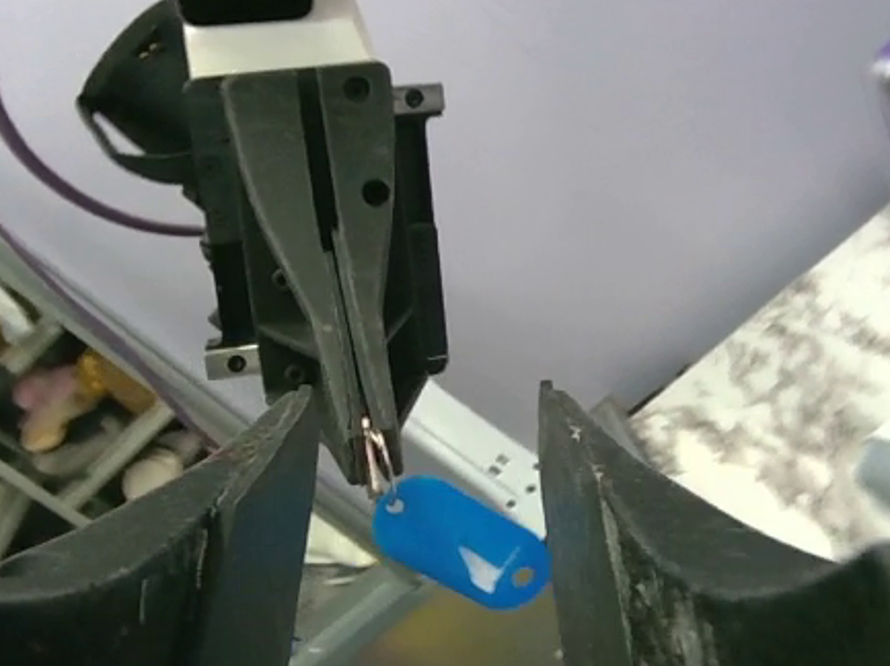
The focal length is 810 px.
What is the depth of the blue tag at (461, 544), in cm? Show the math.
Real size ≈ 2.0 cm
Endpoints: (442, 582), (481, 505)
Size in pixels = sqrt((481 - 442)^2 + (582 - 505)^2) = 86 px
Depth = focal length * real size / size in pixels = 810 * 2.0 / 86 = 18.8 cm
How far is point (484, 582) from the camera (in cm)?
19.1
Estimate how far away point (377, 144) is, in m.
0.236
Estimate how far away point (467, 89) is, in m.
0.758
